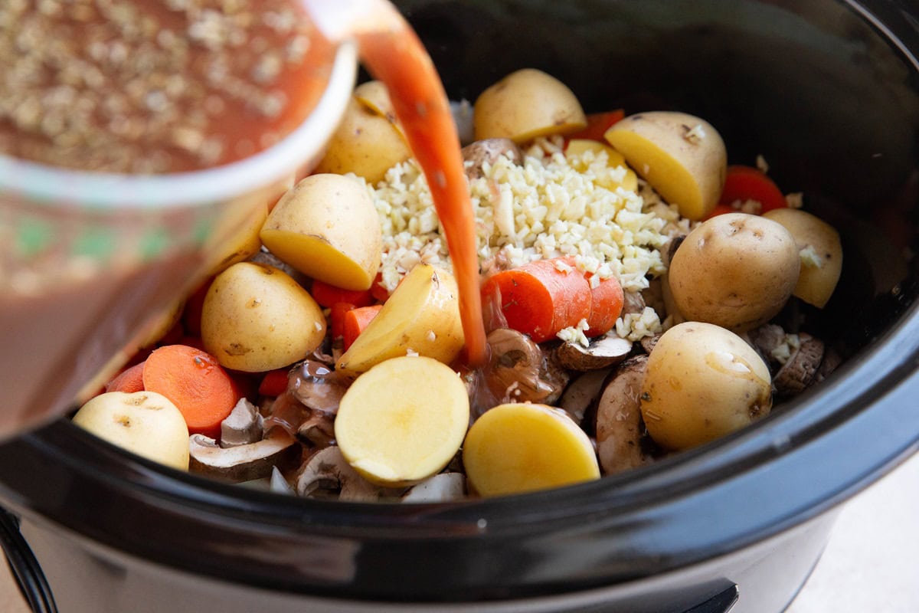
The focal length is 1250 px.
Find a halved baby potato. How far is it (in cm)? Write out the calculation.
Position in the image: (327, 231)
Opposite edges: (281, 198), (378, 267)
Size in pixels = sqrt((378 - 281)^2 + (267 - 198)^2) = 119 px
Actual size ≈ 4.0 cm
Distance = focal length * actual size / size in pixels = 1250 * 4.0 / 119 = 42.0 cm
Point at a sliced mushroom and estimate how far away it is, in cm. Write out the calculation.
Position in the image: (621, 418)
Opposite edges: (615, 471), (629, 358)
Size in pixels = sqrt((629 - 615)^2 + (471 - 358)^2) = 114 px
Actual size ≈ 3.6 cm
Distance = focal length * actual size / size in pixels = 1250 * 3.6 / 114 = 39.5 cm
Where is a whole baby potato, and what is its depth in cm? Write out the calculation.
Position in the image: (702, 386)
Opposite edges: (642, 416), (759, 356)
Size in pixels = sqrt((759 - 642)^2 + (416 - 356)^2) = 131 px
Actual size ≈ 3.9 cm
Distance = focal length * actual size / size in pixels = 1250 * 3.9 / 131 = 37.2 cm
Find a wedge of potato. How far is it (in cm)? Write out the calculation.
Position in the image: (403, 420)
Opposite edges: (348, 461), (459, 378)
Size in pixels = sqrt((459 - 348)^2 + (461 - 378)^2) = 139 px
Actual size ≈ 4.1 cm
Distance = focal length * actual size / size in pixels = 1250 * 4.1 / 139 = 36.9 cm
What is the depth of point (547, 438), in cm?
35.6
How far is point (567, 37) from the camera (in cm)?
47.6
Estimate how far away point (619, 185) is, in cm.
45.2
